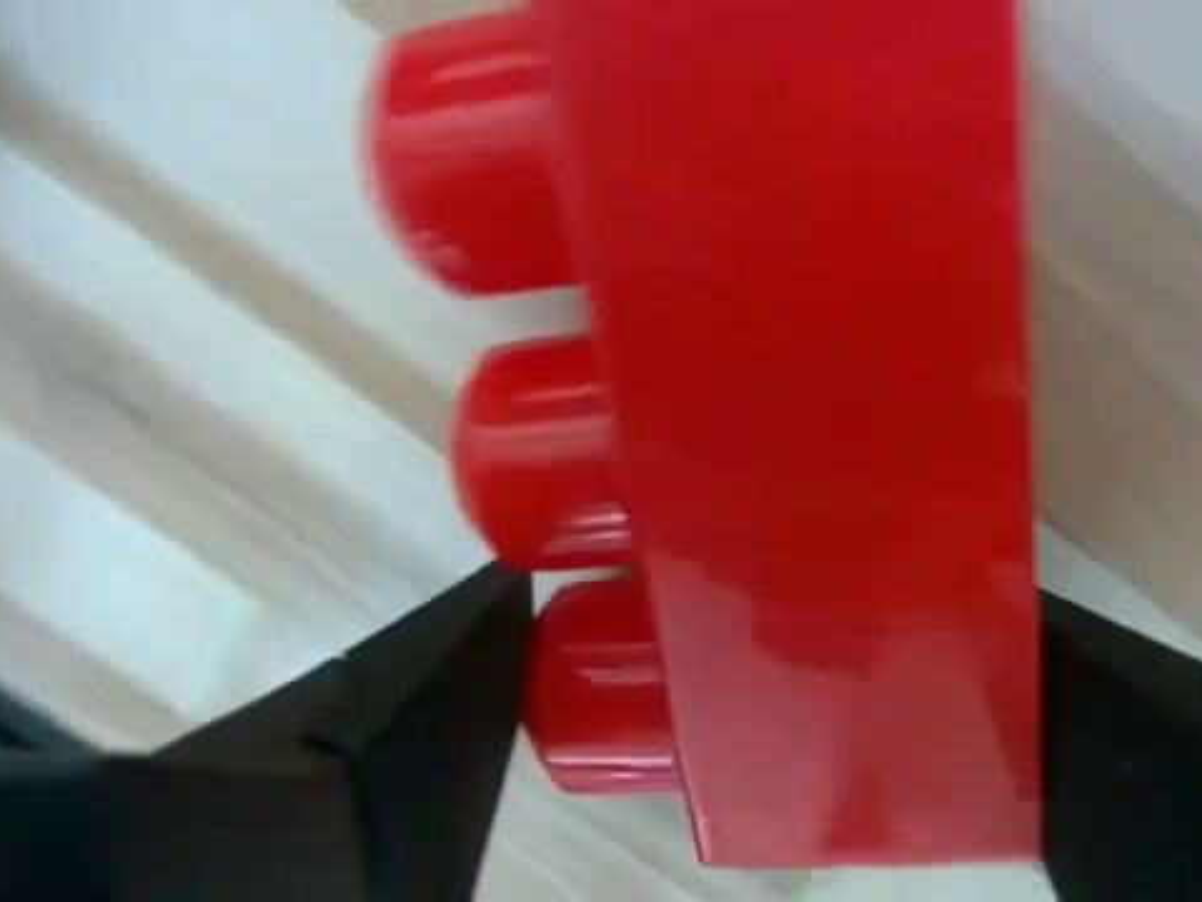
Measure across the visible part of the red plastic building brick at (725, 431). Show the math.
True span ≈ 5.3 cm
Opposite edges: (453, 442), (1028, 420)
Span in the image = √((1028 − 453)² + (442 − 420)²) = 575 px
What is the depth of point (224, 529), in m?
0.121
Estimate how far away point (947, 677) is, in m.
0.076
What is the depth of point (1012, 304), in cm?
6.3
